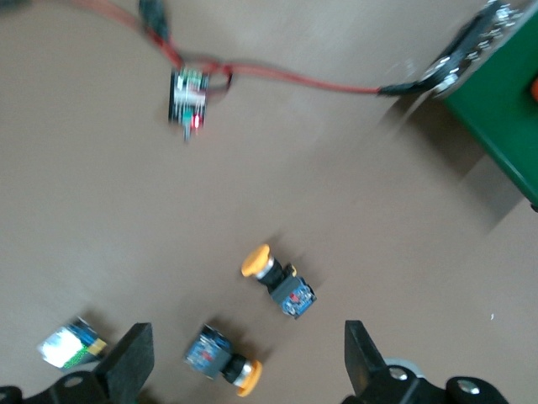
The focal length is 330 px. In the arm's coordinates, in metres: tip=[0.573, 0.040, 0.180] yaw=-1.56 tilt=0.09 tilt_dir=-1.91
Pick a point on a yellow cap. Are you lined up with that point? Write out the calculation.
Yellow cap: at (255, 264)
Spot straight below the gripper: (248, 242)
Gap right in the image ≈ 0.006 m
Gap up in the image ≈ -0.015 m
Image right, in the arm's axes = (cos(yaw), sin(yaw)) = (cos(-1.56), sin(-1.56)) = (0.011, -1.000)
Image up, in the arm's axes = (-sin(yaw), cos(yaw)) = (1.000, 0.011)
Move = gap right * image right + gap up * image up = 0.006 * (0.011, -1.000) + (-0.015) * (1.000, 0.011) = (-0.015, -0.006) m
New position = tip + move = (0.573, 0.040) + (-0.015, -0.006) = (0.558, 0.034) m
Length of the move = sqrt((-0.015)^2 + (-0.006)^2) = 0.016 m
Lined up (within 0.02 m)? 0.016 < 0.02, so yes
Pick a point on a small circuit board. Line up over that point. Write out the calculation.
Small circuit board: at (189, 83)
Spot straight below the gripper: (248, 242)
Gap right in the image ≈ -0.054 m
Gap up in the image ≈ 0.165 m
Image right, in the arm's axes = (cos(yaw), sin(yaw)) = (cos(-1.56), sin(-1.56)) = (0.011, -1.000)
Image up, in the arm's axes = (-sin(yaw), cos(yaw)) = (1.000, 0.011)
Move = gap right * image right + gap up * image up = -0.054 * (0.011, -1.000) + 0.165 * (1.000, 0.011) = (0.164, 0.056) m
New position = tip + move = (0.573, 0.040) + (0.164, 0.056) = (0.737, 0.096) m
Length of the move = sqrt(0.164^2 + 0.056^2) = 0.173 m
Lined up already (within 0.02 m)? 0.173 >= 0.02, so no
